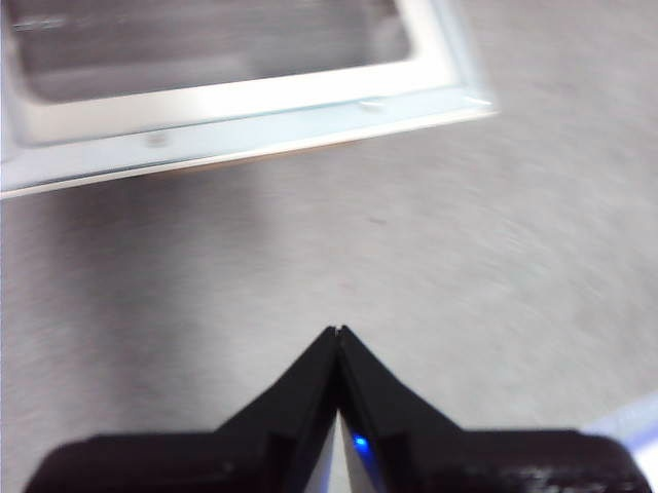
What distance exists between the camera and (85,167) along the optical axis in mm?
220

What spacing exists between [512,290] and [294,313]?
6.34 inches

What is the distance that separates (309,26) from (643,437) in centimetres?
38.6

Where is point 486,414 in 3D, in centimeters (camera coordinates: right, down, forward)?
(9.9, 11.1, 31.0)

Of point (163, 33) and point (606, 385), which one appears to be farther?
point (606, 385)

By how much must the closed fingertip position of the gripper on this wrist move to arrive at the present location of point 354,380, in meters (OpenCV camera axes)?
(0.003, -0.002, -0.026)

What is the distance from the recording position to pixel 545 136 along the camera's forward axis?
0.373 metres

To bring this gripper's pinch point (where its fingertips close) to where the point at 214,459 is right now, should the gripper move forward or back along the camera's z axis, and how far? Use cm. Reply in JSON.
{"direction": "back", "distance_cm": 7.0}

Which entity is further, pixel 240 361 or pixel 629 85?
pixel 629 85

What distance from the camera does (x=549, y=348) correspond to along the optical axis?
336mm

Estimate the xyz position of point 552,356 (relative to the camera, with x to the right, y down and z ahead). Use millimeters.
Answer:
(154, 79, 335)

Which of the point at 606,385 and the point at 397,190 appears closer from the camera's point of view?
the point at 397,190

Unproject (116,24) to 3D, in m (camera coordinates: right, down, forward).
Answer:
(-0.132, -0.134, 0.282)

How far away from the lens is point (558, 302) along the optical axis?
0.346 meters

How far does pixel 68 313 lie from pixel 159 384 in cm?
6.0

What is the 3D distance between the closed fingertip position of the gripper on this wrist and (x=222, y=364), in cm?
15.8

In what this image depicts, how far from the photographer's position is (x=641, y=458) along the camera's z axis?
1.135 feet

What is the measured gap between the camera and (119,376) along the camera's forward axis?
0.246 m

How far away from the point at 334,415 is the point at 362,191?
8.40 inches

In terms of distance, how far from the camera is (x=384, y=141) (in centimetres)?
32.5

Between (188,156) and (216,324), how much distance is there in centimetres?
9.5

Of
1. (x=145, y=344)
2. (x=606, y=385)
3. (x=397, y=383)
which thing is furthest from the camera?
(x=606, y=385)

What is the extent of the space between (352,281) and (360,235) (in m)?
0.031

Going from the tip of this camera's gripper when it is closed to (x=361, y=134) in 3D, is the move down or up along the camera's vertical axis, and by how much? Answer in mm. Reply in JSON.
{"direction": "up", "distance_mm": 96}

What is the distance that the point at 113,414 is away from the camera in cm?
24.1

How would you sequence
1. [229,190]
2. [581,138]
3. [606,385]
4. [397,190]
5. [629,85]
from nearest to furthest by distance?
1. [229,190]
2. [397,190]
3. [606,385]
4. [581,138]
5. [629,85]

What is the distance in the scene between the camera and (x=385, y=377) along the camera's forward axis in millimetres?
98
